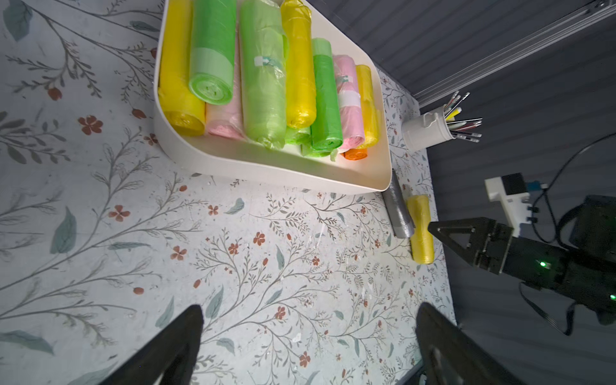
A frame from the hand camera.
[request] TCP to the green roll at 264,91, side/vertical/depth components, in m? Round it. Return JSON. Positive means right and down and forward.
[reply] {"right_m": -0.04, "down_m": -0.07, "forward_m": 0.18}
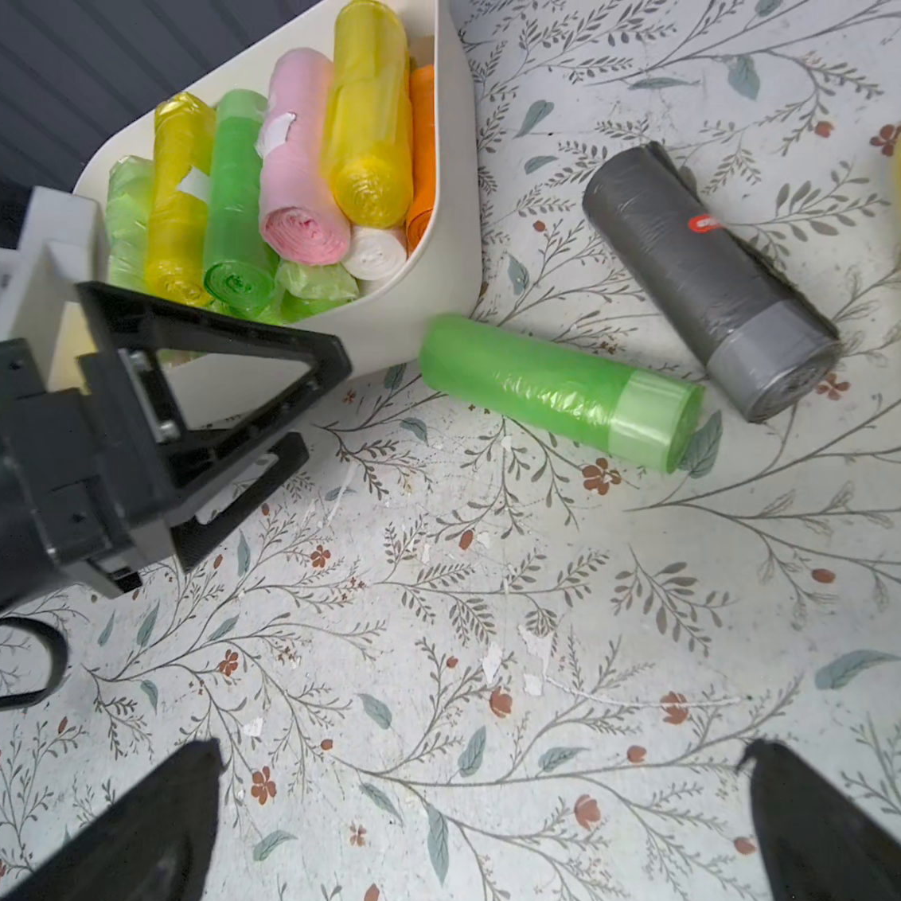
[request] TCP to the grey roll at 759,336, side/vertical/depth components, in m? Round it. Return JSON. Positive means right and down and forward.
[reply] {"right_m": 0.11, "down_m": -0.03, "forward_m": 0.16}
